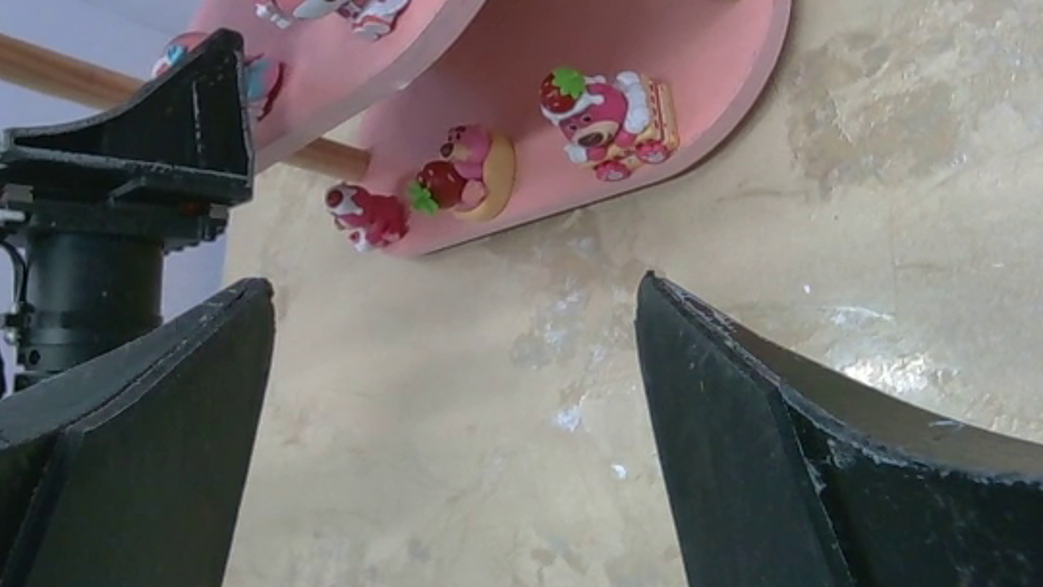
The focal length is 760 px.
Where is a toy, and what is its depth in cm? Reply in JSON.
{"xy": [617, 124], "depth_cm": 37.5}
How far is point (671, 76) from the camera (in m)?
0.403
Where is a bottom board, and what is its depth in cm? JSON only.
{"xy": [599, 8], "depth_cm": 46.2}
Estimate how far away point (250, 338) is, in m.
0.134
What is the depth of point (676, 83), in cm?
39.9
